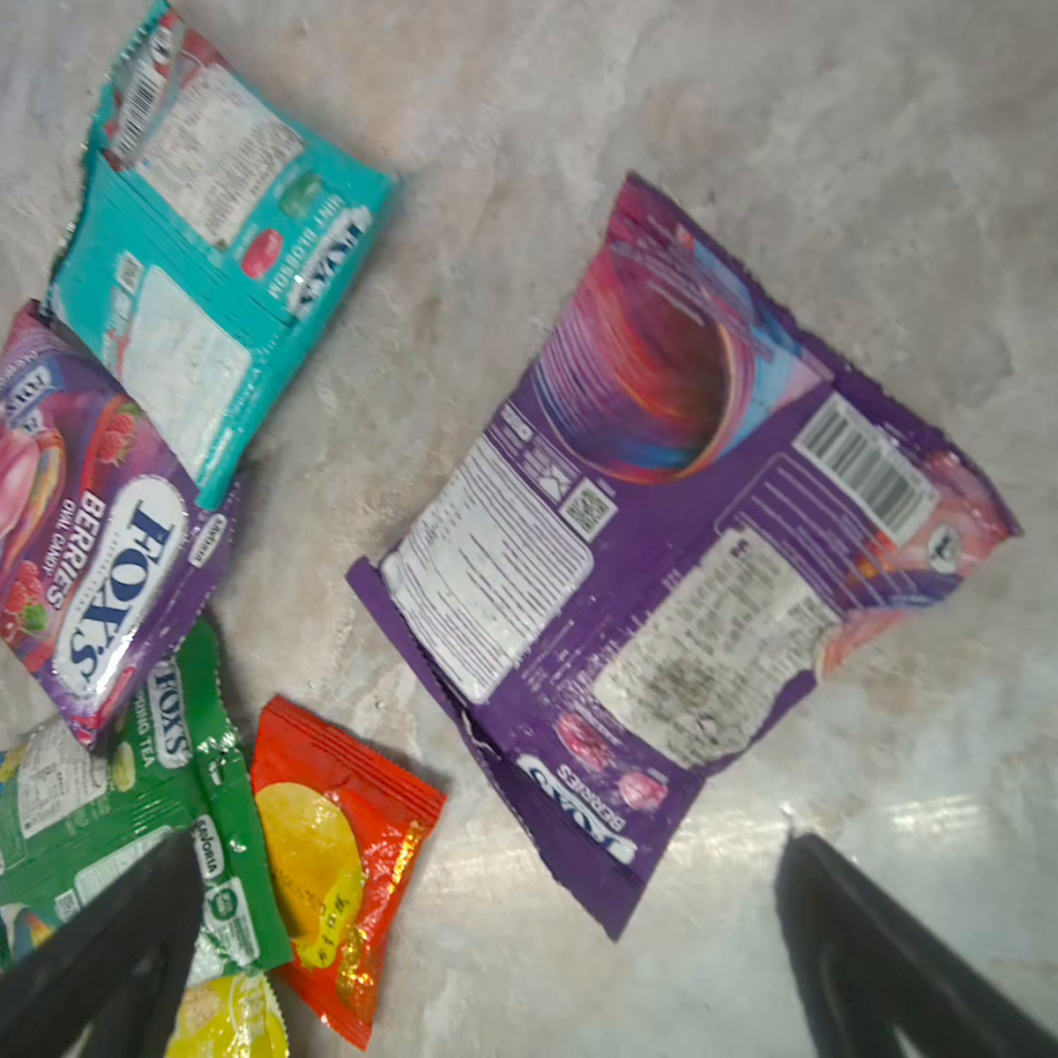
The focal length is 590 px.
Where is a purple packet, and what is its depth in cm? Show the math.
Location: (681, 549)
Endpoints: (455, 724), (830, 348)
Span in the image = sqrt((830 - 455)**2 + (724 - 348)**2) = 531 px
Actual span ~ 14.9 cm
Distance from the camera = focal length * actual span / span in the image = 590 * 14.9 / 531 = 16.6 cm
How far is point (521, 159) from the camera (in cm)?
20.4
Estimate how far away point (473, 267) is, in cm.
21.2
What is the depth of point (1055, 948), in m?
0.159
